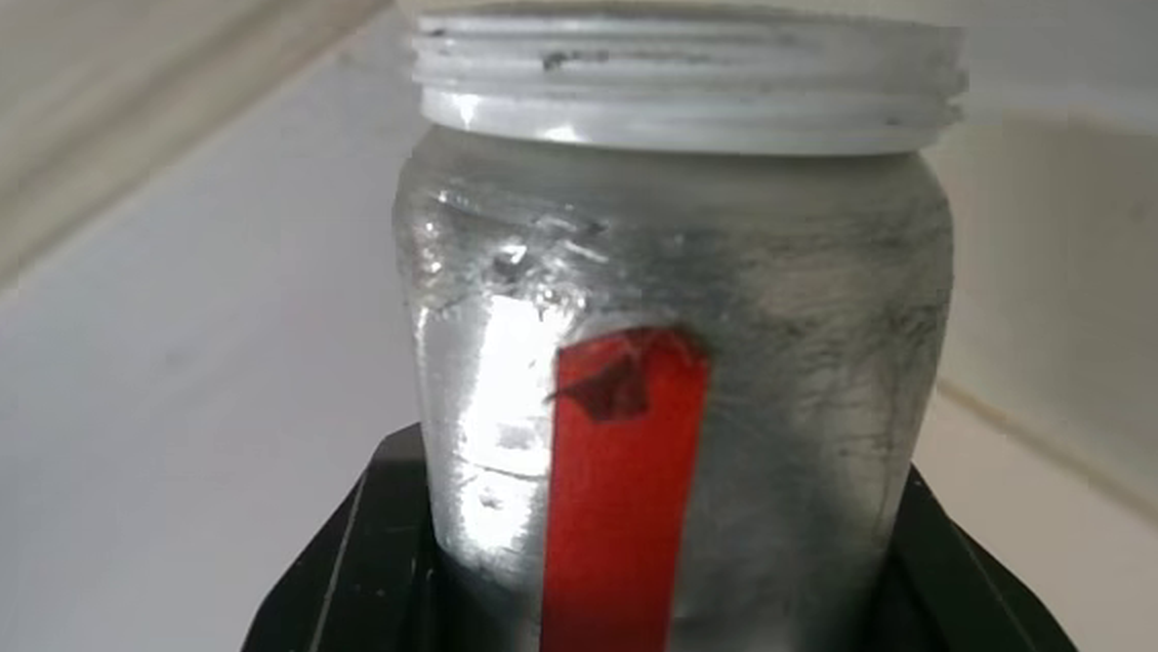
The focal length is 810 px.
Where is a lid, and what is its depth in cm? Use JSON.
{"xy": [654, 78], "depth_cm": 5.3}
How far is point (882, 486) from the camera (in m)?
0.063
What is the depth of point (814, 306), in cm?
5.5
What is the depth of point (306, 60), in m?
0.894
